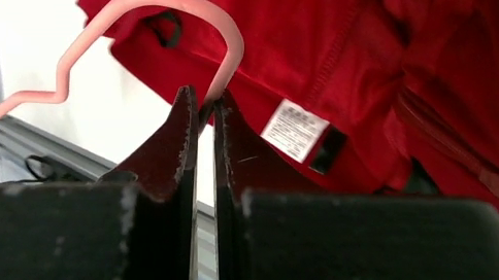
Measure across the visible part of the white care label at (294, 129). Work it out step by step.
Actual size ≈ 3.2 cm
Opposite edges: (272, 115), (314, 142)
Apparent size = √((314 − 272)² + (142 − 115)²) = 50 px
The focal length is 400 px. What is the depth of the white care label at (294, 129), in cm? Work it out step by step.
Distance from the camera = focal length × actual size / apparent size = 400 × 3.2 / 50 = 25.6 cm
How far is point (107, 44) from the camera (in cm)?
47.7
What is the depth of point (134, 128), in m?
0.456
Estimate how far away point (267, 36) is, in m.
0.271
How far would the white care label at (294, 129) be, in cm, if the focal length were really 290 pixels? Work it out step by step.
Distance from the camera = focal length × actual size / apparent size = 290 × 3.2 / 50 = 18.6 cm
